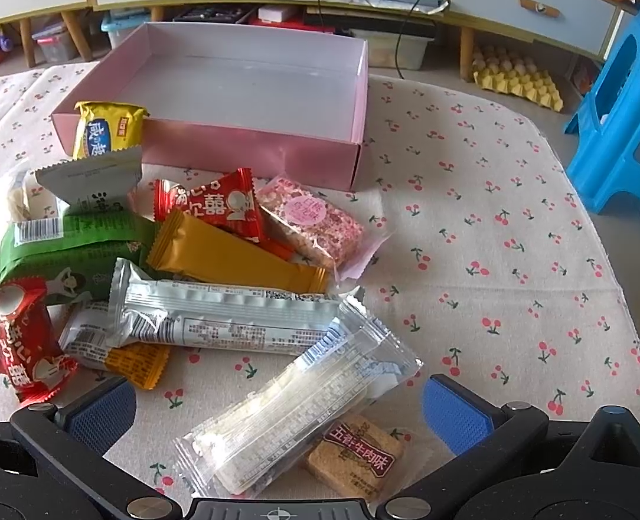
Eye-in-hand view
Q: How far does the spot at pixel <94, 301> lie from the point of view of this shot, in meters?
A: roughly 0.240 meters
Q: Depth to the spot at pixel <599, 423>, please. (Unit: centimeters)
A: roughly 7.5 centimeters
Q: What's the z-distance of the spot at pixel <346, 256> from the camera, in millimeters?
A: roughly 271 millimeters
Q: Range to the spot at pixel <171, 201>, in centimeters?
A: roughly 27.5 centimeters
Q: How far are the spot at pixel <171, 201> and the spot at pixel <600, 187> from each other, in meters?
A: roughly 0.908 meters
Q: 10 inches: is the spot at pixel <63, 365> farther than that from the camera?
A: no
